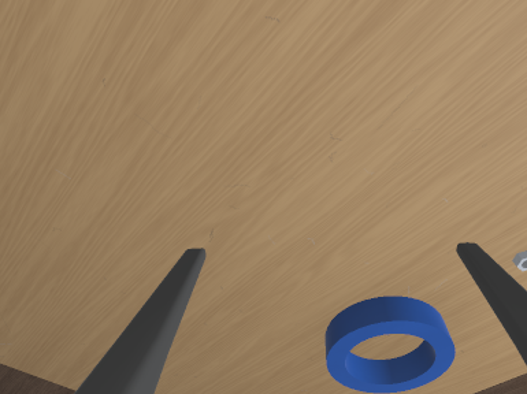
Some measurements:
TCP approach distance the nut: 6.4 cm.
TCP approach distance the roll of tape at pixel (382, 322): 5.0 cm.
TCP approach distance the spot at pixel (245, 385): 8.0 cm.
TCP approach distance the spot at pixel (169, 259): 7.5 cm.
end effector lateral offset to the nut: 14.6 cm to the right.
